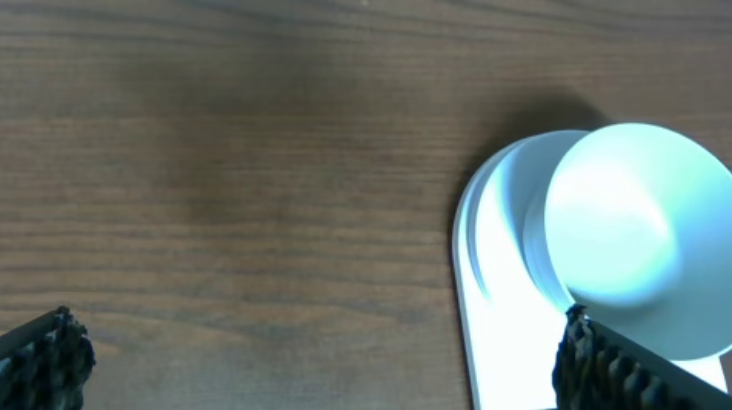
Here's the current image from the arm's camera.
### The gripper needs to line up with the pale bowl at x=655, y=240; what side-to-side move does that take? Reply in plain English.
0.193 metres right, roughly.

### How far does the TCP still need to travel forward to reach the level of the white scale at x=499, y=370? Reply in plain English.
Roughly 0.129 metres.

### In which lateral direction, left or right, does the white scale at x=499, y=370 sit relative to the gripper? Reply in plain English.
Right, as far as I can tell.

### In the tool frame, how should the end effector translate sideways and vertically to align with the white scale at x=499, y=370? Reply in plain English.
It's 0.096 metres right and 0.149 metres down.

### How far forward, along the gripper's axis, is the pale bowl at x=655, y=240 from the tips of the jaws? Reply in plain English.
That'd be 0.173 metres.

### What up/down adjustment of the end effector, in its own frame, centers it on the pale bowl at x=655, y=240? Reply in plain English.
Go 0.092 metres down.

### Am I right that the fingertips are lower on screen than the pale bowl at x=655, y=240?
Yes.

